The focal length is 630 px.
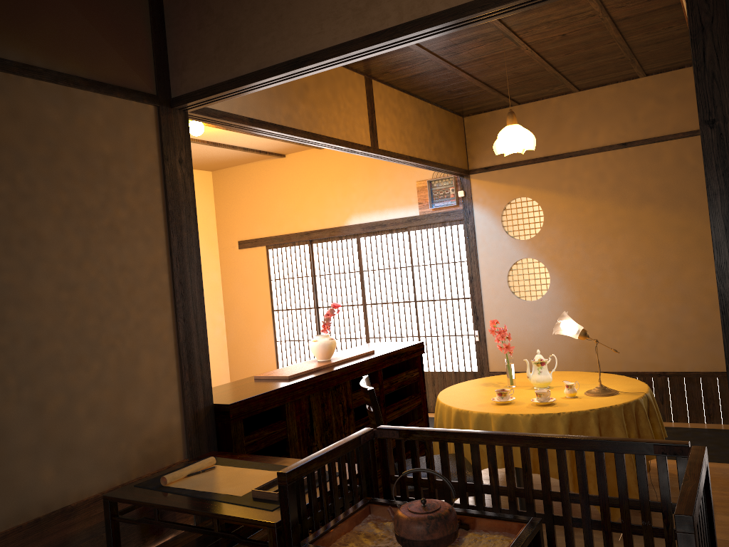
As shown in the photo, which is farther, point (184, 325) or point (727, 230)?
point (184, 325)

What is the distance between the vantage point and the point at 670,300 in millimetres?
5494

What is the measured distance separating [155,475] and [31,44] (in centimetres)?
184

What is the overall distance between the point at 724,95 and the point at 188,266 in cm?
234

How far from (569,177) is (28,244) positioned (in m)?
4.79

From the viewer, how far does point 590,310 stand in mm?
5843

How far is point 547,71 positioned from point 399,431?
3.74 m

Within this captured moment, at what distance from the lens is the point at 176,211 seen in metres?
3.06

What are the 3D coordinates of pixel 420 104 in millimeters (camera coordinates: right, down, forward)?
(495, -1336, 5591)

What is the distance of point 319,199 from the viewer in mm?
7398

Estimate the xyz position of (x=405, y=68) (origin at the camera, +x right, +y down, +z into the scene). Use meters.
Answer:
(0.31, -1.40, 4.74)

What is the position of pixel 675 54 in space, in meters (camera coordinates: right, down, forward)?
(2.48, -1.60, 5.02)

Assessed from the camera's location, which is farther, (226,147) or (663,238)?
(226,147)

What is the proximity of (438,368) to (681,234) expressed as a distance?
3979 mm

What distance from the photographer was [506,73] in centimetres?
511

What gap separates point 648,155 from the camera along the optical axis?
5557 millimetres

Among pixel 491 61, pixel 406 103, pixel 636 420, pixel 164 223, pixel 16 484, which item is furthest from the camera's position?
pixel 406 103

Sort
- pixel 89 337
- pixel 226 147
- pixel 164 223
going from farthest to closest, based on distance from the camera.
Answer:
pixel 226 147, pixel 164 223, pixel 89 337

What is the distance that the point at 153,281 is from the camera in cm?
292

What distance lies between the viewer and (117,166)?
2814mm

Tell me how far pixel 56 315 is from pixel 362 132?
8.95 ft

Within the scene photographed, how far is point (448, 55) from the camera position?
4.54 m

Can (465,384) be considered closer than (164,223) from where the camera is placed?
No
